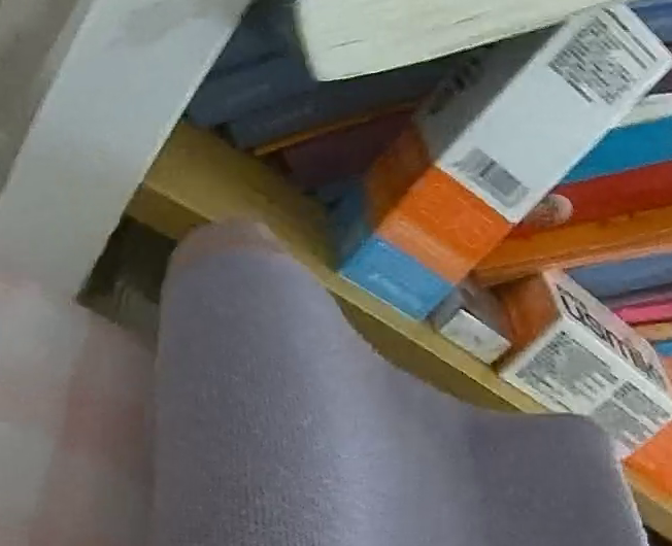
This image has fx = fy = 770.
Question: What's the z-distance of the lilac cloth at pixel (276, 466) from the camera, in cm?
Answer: 13.7

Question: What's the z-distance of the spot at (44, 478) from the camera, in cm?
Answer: 18.9

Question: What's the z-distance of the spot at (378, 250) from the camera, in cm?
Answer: 28.2

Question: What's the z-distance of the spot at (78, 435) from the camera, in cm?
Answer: 20.7

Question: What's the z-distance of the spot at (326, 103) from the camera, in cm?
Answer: 30.6

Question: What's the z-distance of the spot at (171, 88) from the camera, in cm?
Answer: 21.6

